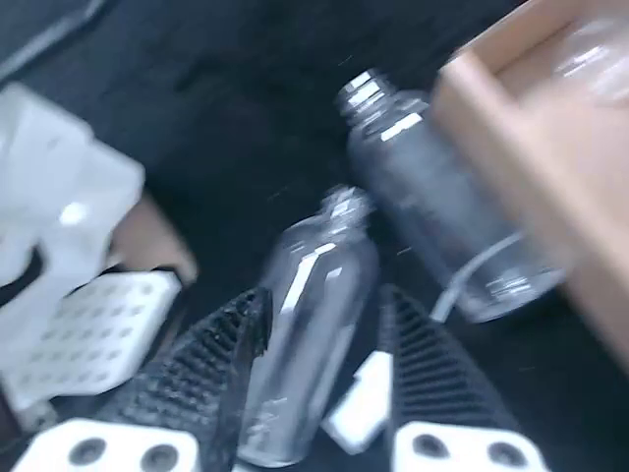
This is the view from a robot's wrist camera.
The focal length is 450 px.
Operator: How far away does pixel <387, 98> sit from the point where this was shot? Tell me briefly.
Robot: Roughly 203 millimetres from the viewpoint.
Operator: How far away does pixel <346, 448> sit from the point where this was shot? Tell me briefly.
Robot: Roughly 198 millimetres from the viewpoint.
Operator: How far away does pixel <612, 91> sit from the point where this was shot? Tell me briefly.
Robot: Roughly 206 millimetres from the viewpoint.
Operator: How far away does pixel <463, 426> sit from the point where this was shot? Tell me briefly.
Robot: Roughly 82 millimetres from the viewpoint.
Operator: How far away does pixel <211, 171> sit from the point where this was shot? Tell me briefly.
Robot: Roughly 213 millimetres from the viewpoint.
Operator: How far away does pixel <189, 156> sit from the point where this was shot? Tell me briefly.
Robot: Roughly 215 millimetres from the viewpoint.
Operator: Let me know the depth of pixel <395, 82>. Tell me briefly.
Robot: Somewhere near 208 millimetres.
